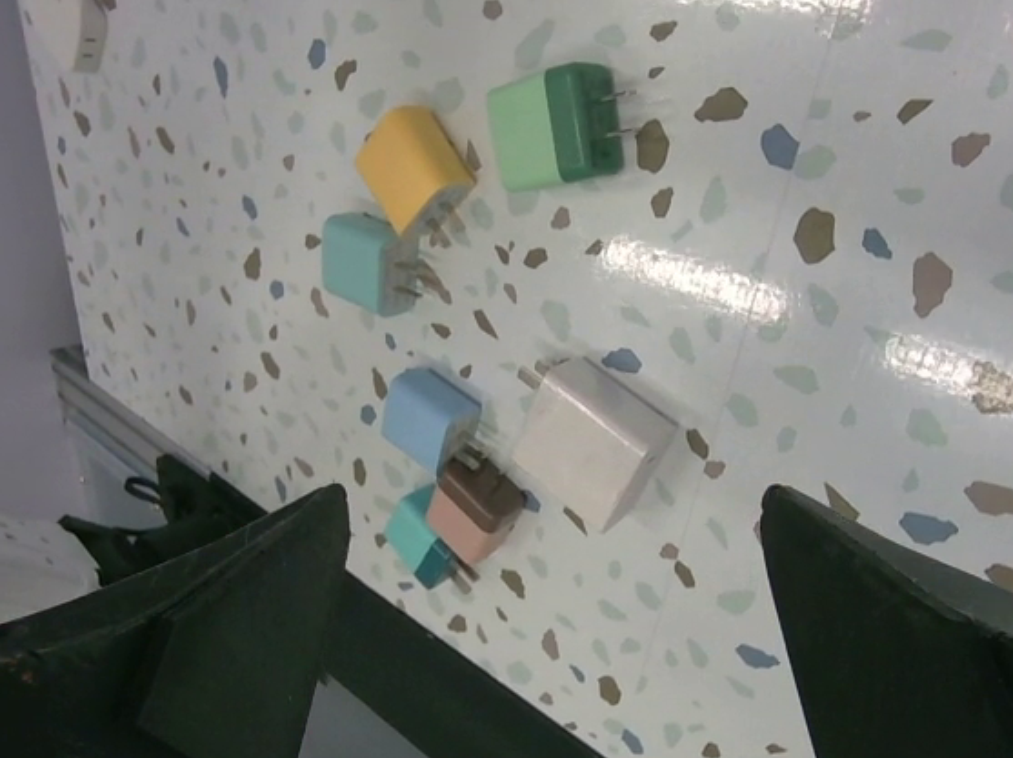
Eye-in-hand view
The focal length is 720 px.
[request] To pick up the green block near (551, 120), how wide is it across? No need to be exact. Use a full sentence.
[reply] The breadth of the green block near (551, 120) is about 5 centimeters.
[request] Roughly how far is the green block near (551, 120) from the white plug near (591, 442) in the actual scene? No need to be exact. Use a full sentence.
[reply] The actual distance between the green block near (551, 120) and the white plug near (591, 442) is close to 13 centimeters.
